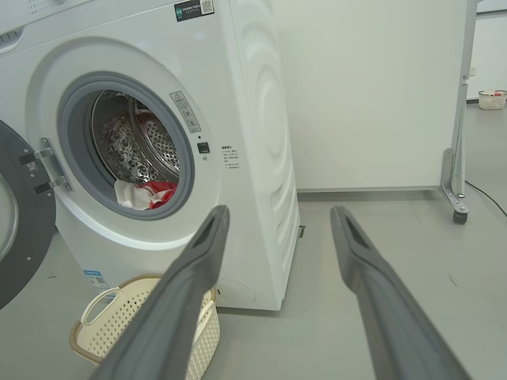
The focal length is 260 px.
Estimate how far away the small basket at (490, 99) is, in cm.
243.6
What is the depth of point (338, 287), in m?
0.77
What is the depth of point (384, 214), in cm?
108.5
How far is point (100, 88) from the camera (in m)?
0.50
